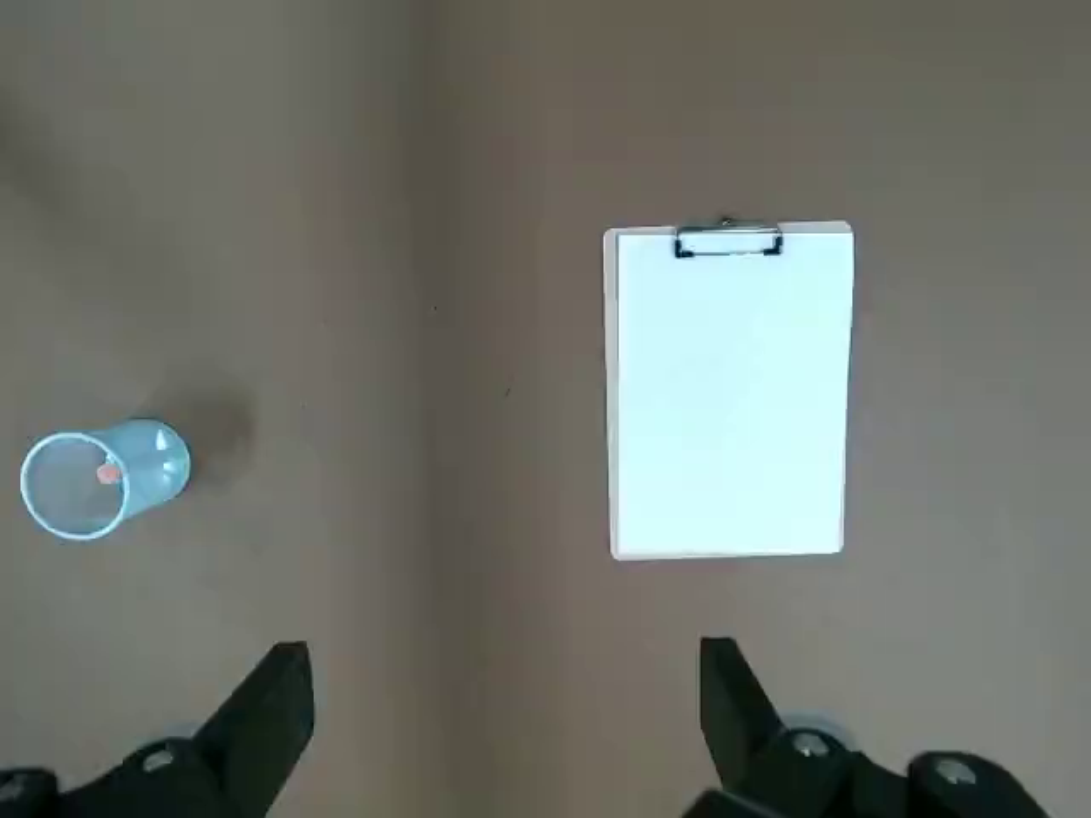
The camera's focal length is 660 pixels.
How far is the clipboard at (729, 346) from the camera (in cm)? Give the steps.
Physical size ~ 31.4 cm
Edges: (727, 218), (734, 556)
Size in the image = sqrt((734 - 727)**2 + (556 - 218)**2) = 338 px
Distance = focal length * physical size / size in the image = 660 * 31.4 / 338 = 61.3 cm
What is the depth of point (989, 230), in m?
0.58
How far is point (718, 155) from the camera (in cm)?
58.0
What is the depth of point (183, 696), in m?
0.66
